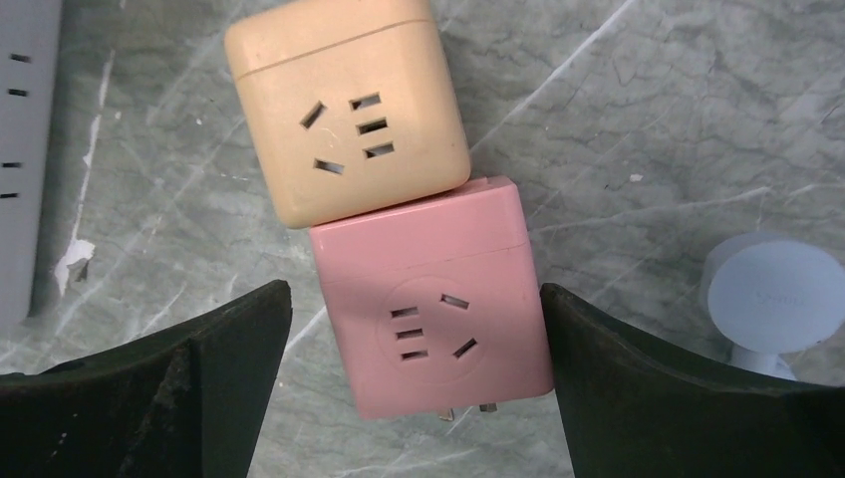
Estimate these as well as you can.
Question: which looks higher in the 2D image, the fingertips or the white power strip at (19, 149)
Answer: the white power strip at (19, 149)

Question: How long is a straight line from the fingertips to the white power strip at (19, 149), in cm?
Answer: 17.0 cm

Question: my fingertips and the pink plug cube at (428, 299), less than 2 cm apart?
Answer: no

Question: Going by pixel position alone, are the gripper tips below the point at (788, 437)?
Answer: no

